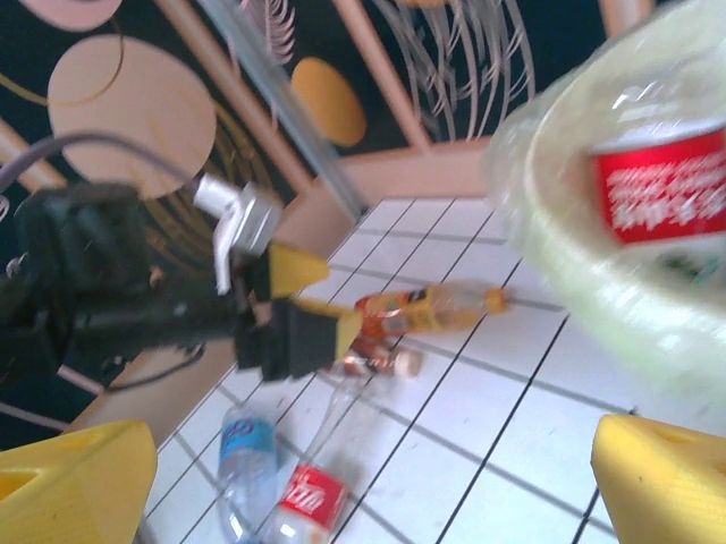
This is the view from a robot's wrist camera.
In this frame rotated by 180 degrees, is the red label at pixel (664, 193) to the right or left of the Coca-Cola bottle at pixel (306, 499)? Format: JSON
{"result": "left"}

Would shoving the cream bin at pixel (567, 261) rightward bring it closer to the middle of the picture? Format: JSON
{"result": "no"}

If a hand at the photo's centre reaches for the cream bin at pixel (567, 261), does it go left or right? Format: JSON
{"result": "right"}

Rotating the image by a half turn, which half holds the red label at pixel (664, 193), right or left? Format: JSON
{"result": "left"}

